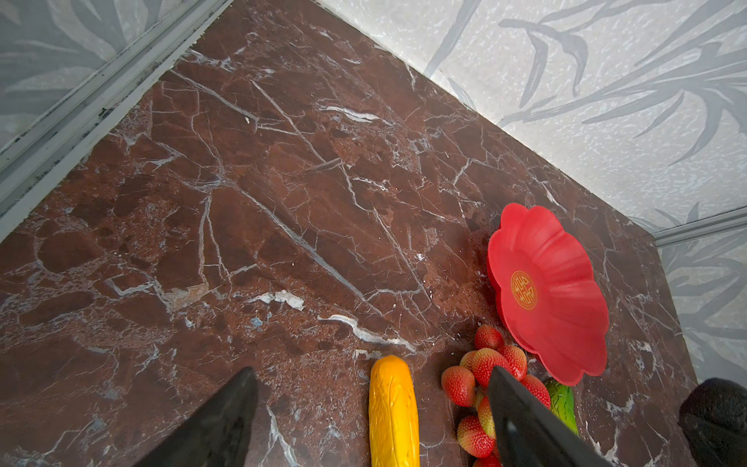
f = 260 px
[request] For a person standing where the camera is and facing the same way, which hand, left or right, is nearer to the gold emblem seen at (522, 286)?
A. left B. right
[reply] B. right
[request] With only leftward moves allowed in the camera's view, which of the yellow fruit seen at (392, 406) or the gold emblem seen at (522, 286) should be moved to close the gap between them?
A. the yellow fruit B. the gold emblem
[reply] B. the gold emblem
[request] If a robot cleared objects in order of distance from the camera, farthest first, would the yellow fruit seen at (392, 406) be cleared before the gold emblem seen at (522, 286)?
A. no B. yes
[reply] A. no
